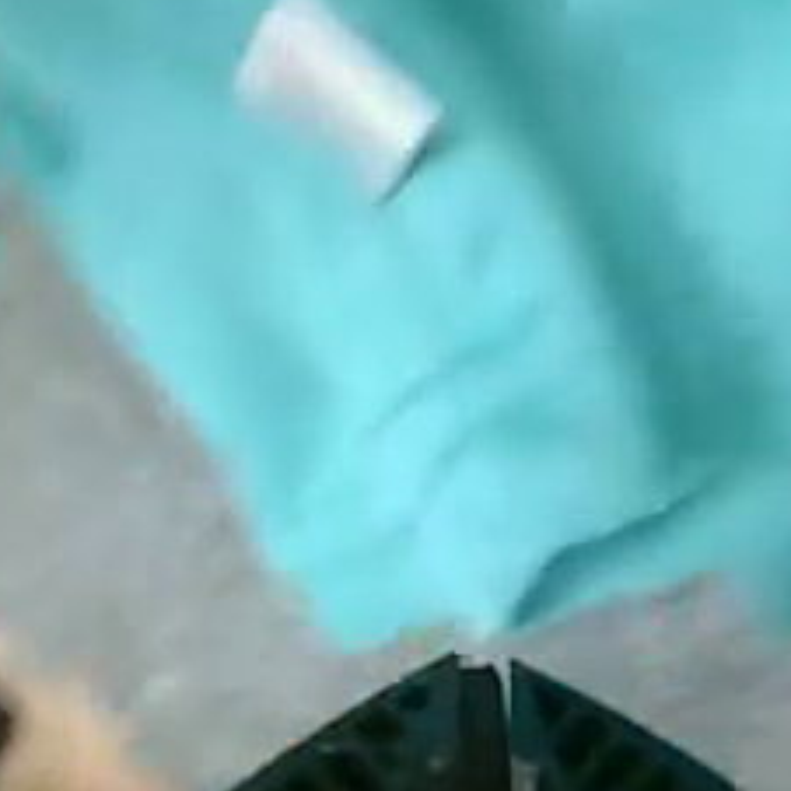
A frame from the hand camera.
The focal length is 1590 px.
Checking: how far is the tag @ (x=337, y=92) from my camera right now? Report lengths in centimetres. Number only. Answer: 15.5
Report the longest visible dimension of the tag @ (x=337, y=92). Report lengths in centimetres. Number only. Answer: 2.0
